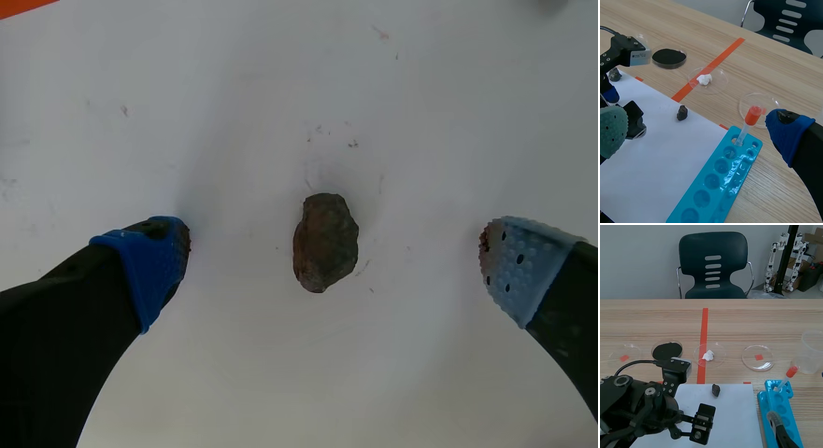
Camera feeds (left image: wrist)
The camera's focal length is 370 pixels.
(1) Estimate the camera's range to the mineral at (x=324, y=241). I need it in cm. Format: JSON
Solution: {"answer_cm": 10.3}
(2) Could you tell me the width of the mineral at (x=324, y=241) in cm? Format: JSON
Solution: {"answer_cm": 1.9}
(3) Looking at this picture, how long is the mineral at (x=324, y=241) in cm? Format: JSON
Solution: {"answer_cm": 2.8}
